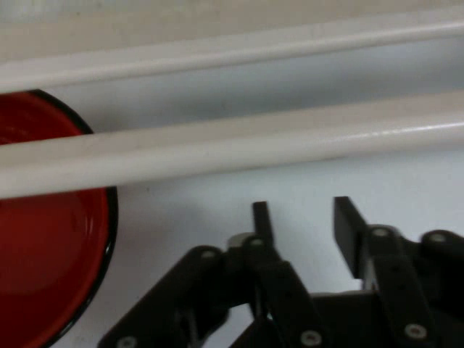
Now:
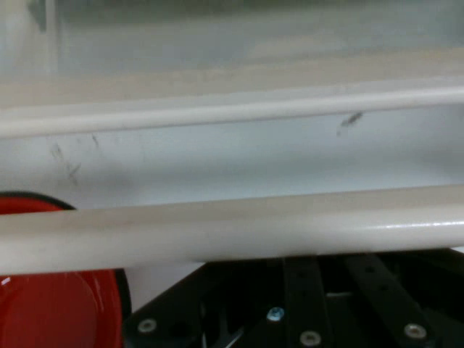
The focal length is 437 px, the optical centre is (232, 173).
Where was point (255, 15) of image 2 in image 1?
out of view
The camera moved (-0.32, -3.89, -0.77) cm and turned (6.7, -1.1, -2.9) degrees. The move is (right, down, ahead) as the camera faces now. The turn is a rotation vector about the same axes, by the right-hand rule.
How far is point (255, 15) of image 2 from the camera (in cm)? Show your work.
Same point in image 1: out of view, so can't triangulate
Estimated depth ≈ 32.4 cm
